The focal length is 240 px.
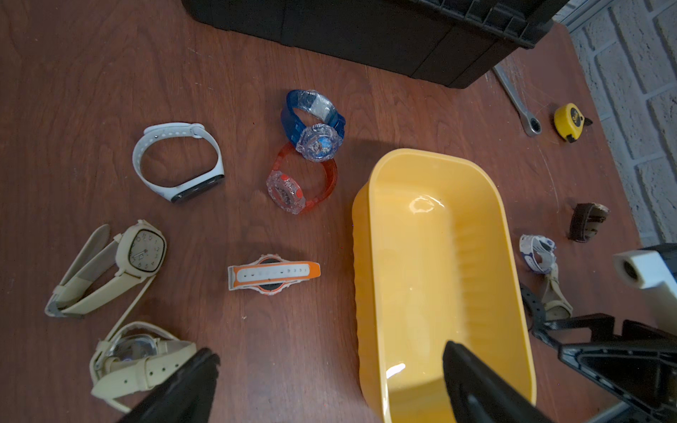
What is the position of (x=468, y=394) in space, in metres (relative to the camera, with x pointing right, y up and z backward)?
(0.042, -0.056, -0.077)

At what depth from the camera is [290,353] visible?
0.690ft

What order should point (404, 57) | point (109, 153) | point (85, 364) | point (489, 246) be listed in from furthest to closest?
1. point (404, 57)
2. point (489, 246)
3. point (109, 153)
4. point (85, 364)

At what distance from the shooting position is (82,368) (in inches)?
6.30

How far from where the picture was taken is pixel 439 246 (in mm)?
292

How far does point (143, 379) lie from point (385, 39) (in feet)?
1.140

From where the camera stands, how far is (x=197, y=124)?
0.209m

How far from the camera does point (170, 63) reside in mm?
231

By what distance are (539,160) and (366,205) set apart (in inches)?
15.41

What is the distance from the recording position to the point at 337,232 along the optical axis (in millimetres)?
251

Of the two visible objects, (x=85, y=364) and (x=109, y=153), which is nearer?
(x=85, y=364)

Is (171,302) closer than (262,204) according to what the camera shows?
Yes

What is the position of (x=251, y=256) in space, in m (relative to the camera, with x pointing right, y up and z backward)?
(-0.079, -0.038, -0.216)

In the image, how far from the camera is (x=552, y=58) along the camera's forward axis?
51.3cm

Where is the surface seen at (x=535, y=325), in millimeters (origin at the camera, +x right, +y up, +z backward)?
(245, -132, -299)

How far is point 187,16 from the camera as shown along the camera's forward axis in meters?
0.249

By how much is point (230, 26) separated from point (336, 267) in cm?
26.0

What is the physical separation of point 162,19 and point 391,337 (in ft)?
1.253

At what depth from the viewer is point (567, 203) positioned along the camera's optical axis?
41.7 cm

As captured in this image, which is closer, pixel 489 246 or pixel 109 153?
pixel 109 153

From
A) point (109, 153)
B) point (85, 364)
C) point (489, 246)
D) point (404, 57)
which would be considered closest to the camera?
point (85, 364)

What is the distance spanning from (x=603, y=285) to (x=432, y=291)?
1.176 ft

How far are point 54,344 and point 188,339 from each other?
8.1cm
